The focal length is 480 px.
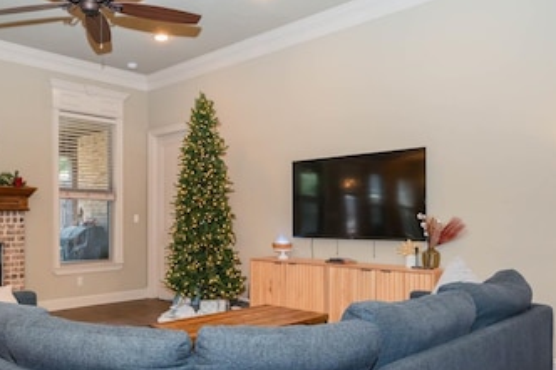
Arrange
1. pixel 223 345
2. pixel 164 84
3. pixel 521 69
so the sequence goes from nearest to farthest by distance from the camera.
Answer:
1. pixel 223 345
2. pixel 521 69
3. pixel 164 84

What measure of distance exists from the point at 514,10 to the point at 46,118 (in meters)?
5.05

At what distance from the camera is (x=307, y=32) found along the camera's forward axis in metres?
5.35

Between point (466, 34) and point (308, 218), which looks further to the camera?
point (308, 218)

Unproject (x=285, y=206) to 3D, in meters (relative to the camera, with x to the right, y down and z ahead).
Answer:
(0.05, 0.26, 5.55)

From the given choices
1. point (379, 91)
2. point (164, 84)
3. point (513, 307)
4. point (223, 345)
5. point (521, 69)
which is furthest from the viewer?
point (164, 84)

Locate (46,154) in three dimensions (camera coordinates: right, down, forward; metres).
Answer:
(-2.95, -0.38, 5.78)

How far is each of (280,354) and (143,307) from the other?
502cm

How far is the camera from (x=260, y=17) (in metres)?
5.14

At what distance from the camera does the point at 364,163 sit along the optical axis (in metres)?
4.87

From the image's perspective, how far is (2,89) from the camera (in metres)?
5.40

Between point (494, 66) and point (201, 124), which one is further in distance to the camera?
point (201, 124)

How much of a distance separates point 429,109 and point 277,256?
212cm

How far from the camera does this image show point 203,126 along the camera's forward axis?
18.3ft

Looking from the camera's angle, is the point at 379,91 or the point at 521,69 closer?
the point at 521,69

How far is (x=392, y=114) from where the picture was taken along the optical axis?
4.78m

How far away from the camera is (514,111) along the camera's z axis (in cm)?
414

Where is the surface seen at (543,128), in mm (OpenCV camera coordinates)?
(1950, -413, 4017)

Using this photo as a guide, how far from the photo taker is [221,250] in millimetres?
5455

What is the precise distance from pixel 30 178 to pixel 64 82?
1328 millimetres

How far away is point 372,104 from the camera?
16.1 ft

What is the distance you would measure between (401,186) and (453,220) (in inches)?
21.0

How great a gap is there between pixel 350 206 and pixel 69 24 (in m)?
3.34
